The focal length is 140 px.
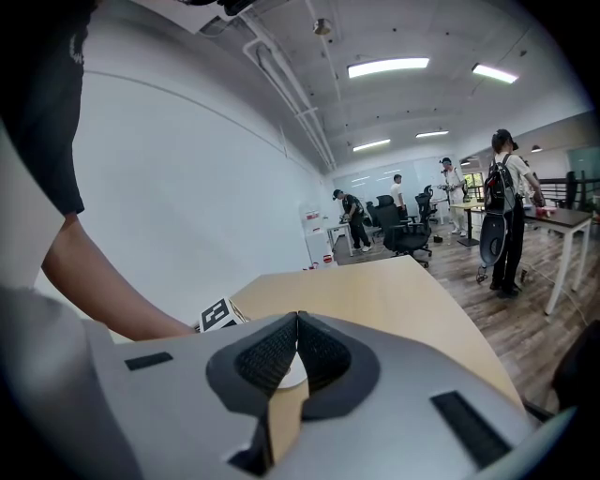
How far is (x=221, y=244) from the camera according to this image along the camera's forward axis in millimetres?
781

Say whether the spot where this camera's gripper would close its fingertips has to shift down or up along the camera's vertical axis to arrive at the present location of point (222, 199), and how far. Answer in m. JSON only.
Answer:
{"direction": "up", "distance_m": 0.325}

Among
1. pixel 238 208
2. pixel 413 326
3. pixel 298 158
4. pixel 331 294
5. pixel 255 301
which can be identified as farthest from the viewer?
pixel 298 158

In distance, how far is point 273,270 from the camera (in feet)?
3.973

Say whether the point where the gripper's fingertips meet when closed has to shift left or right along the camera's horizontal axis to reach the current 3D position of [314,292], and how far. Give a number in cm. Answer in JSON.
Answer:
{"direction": "right", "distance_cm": 7.3}

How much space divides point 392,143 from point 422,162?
46.80 inches

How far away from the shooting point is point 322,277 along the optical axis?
2.461ft

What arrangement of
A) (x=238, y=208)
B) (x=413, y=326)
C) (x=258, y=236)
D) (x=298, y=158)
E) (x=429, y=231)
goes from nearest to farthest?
(x=413, y=326) → (x=238, y=208) → (x=258, y=236) → (x=429, y=231) → (x=298, y=158)

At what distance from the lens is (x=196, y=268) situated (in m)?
0.607

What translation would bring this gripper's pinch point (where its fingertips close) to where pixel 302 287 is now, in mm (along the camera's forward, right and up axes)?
(597, 20, -183)

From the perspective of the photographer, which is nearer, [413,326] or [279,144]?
[413,326]

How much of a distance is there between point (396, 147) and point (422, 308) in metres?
5.450

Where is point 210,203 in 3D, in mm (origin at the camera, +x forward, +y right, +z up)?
(741, -527, 220)

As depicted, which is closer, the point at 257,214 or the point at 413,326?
the point at 413,326

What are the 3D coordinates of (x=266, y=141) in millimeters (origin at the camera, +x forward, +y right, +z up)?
(1478, -399, 1210)

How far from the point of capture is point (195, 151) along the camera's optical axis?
25.78 inches

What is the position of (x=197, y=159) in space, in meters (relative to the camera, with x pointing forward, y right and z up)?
(0.668, -0.611, 0.486)

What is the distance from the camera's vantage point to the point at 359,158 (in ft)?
13.435

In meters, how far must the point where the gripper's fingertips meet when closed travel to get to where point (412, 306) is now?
0.446

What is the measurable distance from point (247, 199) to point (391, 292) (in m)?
1.093

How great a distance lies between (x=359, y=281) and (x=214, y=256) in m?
0.762

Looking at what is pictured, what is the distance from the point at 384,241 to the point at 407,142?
432.6cm

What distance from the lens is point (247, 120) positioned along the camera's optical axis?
3.788 ft

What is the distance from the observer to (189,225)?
23.97 inches

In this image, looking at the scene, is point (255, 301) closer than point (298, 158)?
Yes

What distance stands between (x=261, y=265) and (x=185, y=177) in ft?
2.548

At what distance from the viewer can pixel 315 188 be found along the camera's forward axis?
10.780 feet
